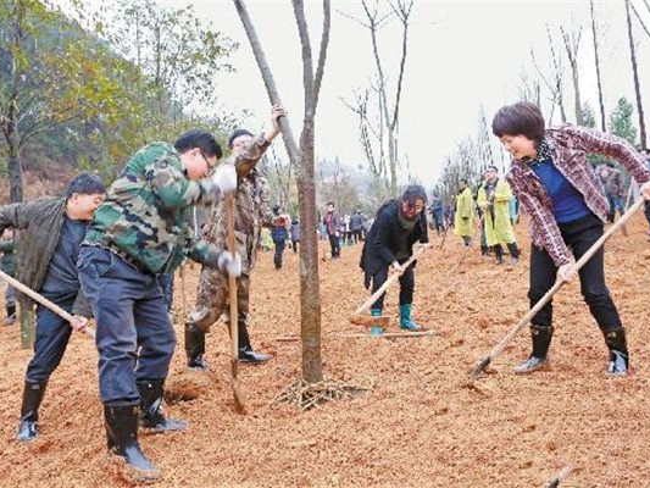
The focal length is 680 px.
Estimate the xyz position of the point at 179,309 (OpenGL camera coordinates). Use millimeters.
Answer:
(-2172, -977, -10154)

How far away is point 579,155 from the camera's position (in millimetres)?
3902

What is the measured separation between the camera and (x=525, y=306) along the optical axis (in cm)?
689

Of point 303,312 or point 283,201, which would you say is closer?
point 303,312

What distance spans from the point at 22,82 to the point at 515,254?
25.5 ft

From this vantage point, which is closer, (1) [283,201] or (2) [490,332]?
(2) [490,332]

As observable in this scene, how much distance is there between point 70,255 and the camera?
402 cm

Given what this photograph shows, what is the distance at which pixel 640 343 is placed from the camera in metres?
4.73

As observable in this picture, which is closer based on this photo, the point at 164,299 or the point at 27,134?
the point at 164,299

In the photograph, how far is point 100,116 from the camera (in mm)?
9313

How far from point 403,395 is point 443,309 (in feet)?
11.9

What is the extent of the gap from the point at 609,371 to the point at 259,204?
2.55 metres

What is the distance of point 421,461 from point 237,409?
1.34 metres

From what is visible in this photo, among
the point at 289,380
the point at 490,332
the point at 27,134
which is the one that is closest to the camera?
the point at 289,380

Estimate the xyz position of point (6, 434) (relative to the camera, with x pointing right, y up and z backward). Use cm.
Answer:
(-192, -115, -410)

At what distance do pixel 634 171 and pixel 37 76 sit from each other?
810cm

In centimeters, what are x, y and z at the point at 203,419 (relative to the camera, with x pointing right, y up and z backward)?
(-70, -101, -392)

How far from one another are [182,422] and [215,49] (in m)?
14.8

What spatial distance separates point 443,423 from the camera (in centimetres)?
345

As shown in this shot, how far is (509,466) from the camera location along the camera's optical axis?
9.36 ft

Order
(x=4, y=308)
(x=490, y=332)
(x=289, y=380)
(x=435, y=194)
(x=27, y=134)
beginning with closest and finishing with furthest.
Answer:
1. (x=289, y=380)
2. (x=490, y=332)
3. (x=27, y=134)
4. (x=4, y=308)
5. (x=435, y=194)

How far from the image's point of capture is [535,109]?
3872mm

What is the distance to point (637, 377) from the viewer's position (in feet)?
12.8
